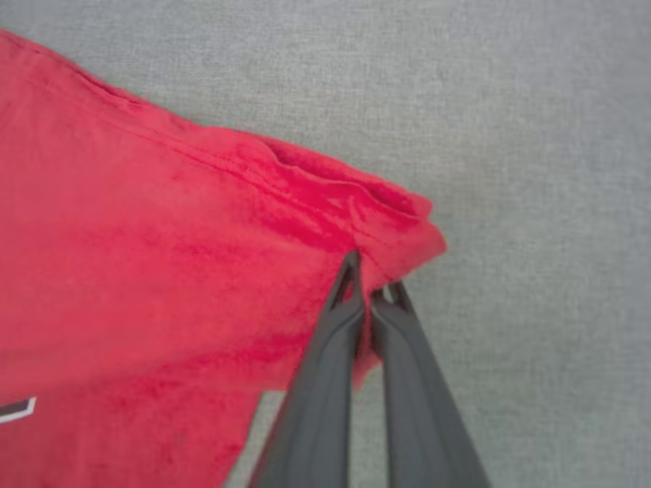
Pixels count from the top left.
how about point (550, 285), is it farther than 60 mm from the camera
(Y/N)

Y.

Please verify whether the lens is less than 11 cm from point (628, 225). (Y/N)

N.

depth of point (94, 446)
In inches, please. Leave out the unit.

6.0

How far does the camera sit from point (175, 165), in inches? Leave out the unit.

6.9

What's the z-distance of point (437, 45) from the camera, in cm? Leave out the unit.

18.1

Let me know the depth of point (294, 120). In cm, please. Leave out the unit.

17.7

